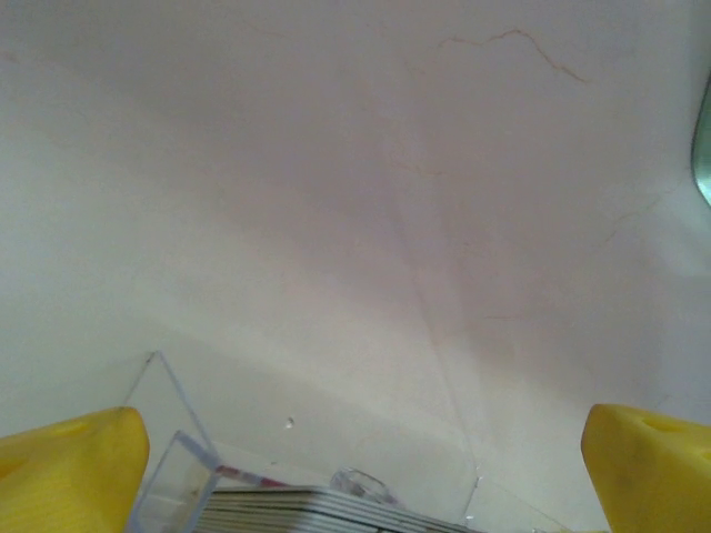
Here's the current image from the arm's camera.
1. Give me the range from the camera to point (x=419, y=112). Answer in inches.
8.6 in
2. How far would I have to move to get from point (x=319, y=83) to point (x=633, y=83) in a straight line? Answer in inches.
10.1 in
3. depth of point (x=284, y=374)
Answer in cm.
18.9 cm
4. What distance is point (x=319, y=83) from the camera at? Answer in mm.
189 mm
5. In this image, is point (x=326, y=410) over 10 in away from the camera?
no
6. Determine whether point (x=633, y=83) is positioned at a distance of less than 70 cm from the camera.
yes
